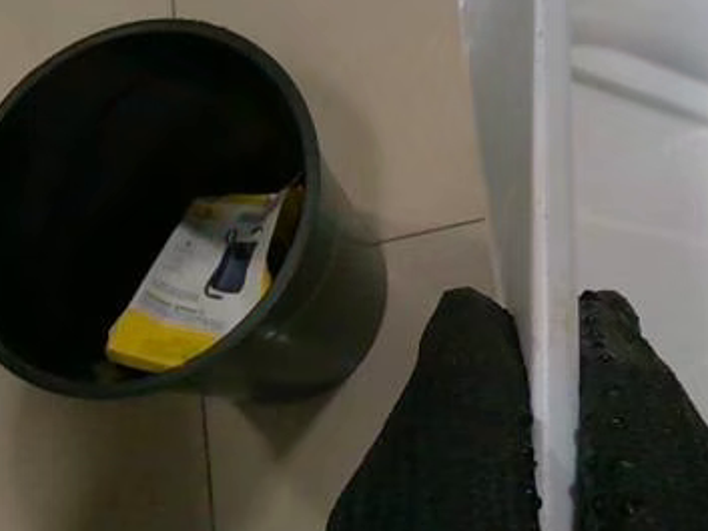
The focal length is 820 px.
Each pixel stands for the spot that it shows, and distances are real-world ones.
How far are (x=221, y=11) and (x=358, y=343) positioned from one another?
0.399 meters

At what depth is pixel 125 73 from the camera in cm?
58.6

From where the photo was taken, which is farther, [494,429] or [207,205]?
[207,205]

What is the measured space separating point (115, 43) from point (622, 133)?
18.25 inches

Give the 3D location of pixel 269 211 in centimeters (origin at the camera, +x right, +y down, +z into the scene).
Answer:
(-6.8, -4.5, 69.0)

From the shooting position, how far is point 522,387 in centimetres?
6.9

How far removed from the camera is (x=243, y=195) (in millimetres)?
727

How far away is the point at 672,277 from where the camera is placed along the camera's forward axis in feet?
0.489

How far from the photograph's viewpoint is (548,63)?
9.3 centimetres

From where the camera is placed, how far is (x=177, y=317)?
63.8 cm

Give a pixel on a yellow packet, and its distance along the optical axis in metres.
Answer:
(203, 281), 0.666 metres

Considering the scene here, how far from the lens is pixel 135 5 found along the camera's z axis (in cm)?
88.2

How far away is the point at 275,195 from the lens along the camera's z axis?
0.718 metres

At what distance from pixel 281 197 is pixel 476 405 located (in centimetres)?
62.5

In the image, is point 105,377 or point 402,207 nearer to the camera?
point 105,377

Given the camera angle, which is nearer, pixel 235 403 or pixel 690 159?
pixel 690 159

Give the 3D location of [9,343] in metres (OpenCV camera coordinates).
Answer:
(-0.206, 0.047, 0.522)

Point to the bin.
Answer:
[131, 221]

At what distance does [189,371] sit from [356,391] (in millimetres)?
251
